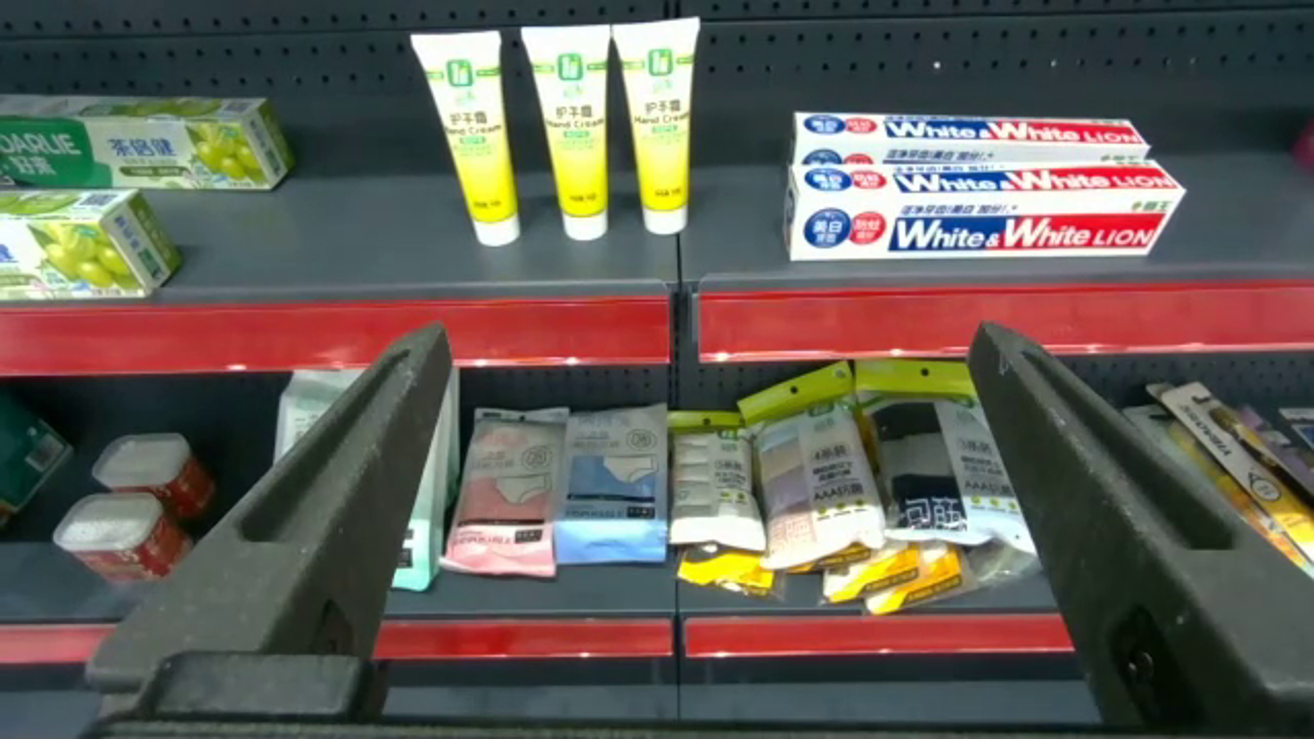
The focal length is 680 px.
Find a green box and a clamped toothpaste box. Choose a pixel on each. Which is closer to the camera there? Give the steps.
Green box: at (79, 142), depth ≈ 46.7 cm
Clamped toothpaste box: at (883, 212), depth ≈ 37.2 cm
Compare the depths: 37.2 < 46.7
Closer: clamped toothpaste box
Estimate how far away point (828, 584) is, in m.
0.68
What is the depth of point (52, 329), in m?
0.40
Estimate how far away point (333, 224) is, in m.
0.44
